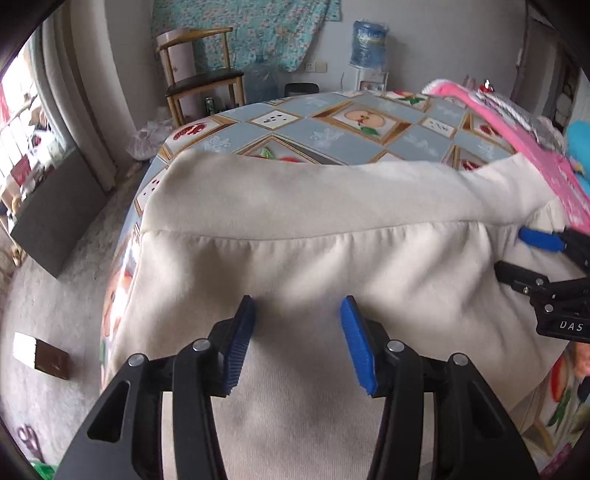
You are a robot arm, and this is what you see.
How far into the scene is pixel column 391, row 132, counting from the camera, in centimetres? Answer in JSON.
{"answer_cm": 29.1}
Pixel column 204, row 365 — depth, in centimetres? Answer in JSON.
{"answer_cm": 6.6}
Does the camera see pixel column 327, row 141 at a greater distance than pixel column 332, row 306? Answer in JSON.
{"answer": true}
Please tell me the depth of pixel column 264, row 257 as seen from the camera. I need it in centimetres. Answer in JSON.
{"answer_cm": 13.0}
